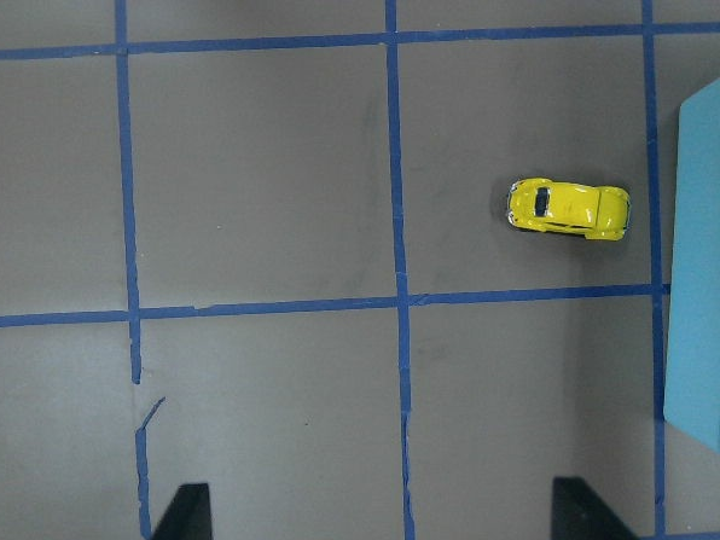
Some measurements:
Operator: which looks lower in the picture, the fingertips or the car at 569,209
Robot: The fingertips are lower in the picture.
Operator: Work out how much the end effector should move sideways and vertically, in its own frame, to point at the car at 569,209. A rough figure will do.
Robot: It's 7 inches right and 4 inches up in the gripper's frame.
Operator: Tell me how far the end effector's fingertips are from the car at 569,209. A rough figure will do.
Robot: Something like 15 inches.
